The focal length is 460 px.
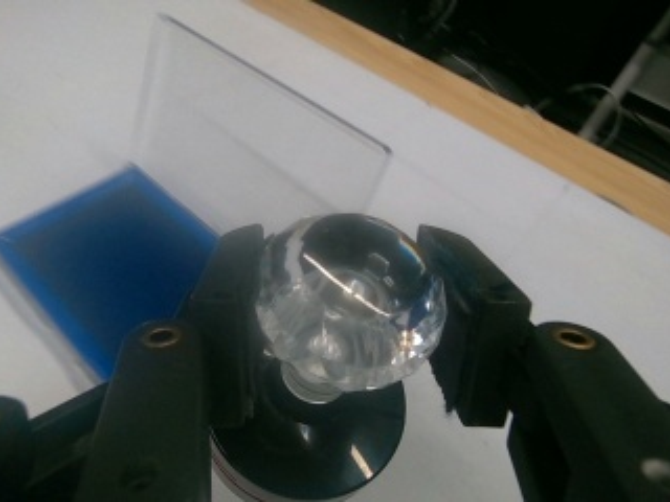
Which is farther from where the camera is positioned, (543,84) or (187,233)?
(543,84)

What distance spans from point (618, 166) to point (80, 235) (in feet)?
1.321

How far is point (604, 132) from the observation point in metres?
1.502

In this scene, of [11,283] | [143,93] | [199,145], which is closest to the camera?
[11,283]

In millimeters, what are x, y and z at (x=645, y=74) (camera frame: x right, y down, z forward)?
(906, -518, 1389)

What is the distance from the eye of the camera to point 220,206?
0.264 meters

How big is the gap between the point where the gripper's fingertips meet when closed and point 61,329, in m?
0.140

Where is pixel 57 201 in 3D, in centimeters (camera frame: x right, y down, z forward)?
(-15.7, -2.8, 24.6)

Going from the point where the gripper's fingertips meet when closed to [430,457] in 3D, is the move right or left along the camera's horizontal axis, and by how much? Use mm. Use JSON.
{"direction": "right", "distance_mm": 39}

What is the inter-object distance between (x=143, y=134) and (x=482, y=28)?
184.7 cm

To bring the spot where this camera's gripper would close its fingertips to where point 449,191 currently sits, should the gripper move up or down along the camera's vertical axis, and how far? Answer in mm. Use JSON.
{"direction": "up", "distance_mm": 46}

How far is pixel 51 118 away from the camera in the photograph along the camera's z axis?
11.44 inches

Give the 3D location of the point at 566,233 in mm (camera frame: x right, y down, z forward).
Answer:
(144, -11, 295)

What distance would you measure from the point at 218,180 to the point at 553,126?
305 millimetres

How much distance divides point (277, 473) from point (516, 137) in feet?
1.208

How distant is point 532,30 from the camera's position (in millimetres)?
1634

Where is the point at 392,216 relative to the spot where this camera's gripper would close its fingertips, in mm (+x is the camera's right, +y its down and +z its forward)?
(34, -28, 169)

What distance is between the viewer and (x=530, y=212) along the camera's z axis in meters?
0.304

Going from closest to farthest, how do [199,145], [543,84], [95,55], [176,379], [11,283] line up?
[176,379] → [11,283] → [199,145] → [95,55] → [543,84]

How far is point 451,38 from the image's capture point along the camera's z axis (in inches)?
72.30

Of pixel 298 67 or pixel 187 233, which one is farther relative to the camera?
pixel 298 67

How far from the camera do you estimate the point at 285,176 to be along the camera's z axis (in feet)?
0.952

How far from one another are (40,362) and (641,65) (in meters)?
1.664

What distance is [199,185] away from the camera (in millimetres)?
273

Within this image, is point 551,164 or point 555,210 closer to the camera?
point 555,210

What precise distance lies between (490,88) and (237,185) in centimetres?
177.2

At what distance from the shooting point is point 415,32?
1.725 m
